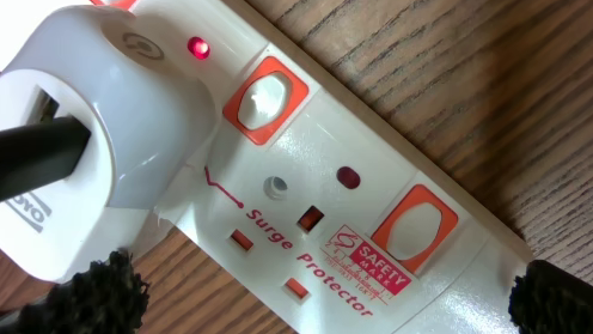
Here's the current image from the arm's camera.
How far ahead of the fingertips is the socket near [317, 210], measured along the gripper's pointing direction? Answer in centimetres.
1.9
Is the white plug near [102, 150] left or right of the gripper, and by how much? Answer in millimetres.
48 left
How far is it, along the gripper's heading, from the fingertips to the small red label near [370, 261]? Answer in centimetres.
1.3
